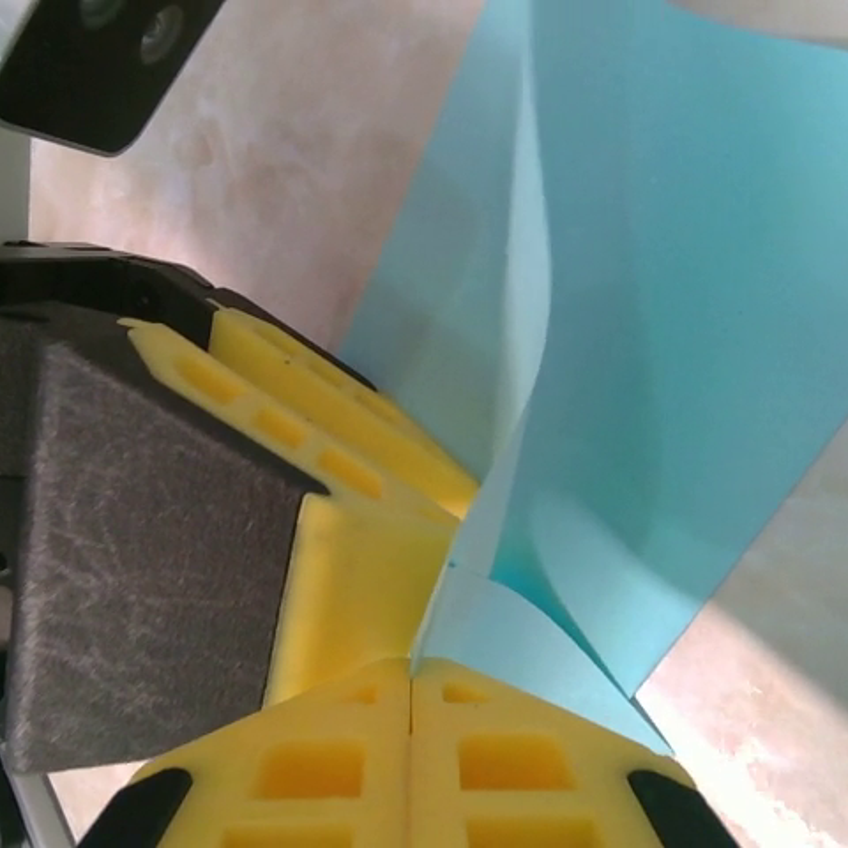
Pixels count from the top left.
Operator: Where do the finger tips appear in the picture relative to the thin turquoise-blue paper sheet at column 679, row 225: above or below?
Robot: Below
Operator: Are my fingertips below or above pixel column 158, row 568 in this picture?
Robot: Below
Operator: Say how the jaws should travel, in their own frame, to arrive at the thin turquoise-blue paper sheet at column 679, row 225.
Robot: Right by 1.7 in / up by 2.1 in / forward by 1.7 in
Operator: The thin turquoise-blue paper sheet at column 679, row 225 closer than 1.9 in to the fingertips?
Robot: No
